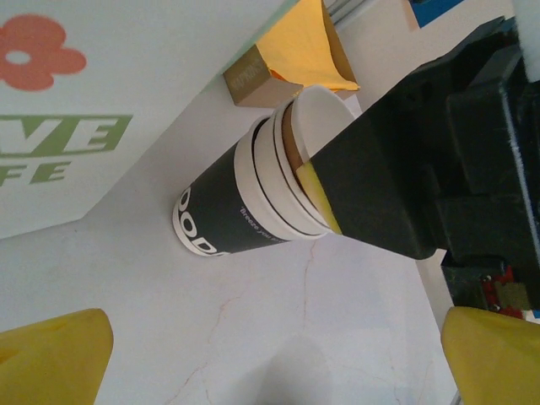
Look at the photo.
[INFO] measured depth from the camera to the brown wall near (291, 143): 169 mm
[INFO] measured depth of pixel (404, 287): 516 mm
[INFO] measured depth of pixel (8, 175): 122 mm
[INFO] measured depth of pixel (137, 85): 107 mm
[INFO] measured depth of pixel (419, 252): 116 mm
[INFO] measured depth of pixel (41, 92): 90 mm
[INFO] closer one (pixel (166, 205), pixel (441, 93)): pixel (441, 93)
